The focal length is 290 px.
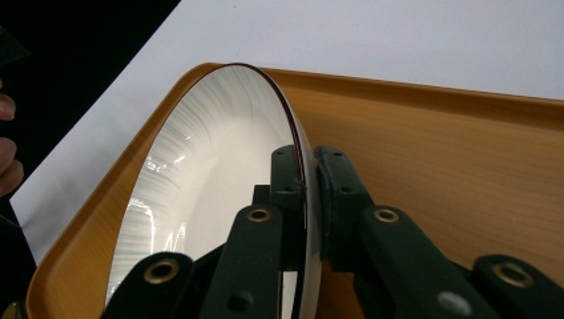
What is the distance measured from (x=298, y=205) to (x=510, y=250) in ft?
0.321

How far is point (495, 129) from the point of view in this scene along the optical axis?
0.140 metres

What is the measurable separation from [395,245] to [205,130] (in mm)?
151

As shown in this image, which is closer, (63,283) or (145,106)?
(63,283)

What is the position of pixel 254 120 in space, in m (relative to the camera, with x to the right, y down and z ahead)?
(-0.015, -0.023, 0.163)

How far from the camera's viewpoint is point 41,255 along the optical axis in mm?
290

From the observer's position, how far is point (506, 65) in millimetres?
157

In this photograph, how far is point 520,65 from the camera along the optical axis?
153mm

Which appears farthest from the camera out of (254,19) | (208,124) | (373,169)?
(254,19)

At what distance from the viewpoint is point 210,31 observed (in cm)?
35.3

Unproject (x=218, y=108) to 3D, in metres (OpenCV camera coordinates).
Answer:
(-0.039, -0.032, 0.180)

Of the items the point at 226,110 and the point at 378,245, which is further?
the point at 226,110

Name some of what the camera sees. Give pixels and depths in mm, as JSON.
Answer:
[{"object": "tray", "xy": [431, 153], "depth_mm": 149}]

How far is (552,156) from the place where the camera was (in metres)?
0.124

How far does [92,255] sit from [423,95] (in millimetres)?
281

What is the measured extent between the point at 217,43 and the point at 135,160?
0.159m

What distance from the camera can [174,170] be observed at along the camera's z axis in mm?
194

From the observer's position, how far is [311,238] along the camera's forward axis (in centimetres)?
7.8
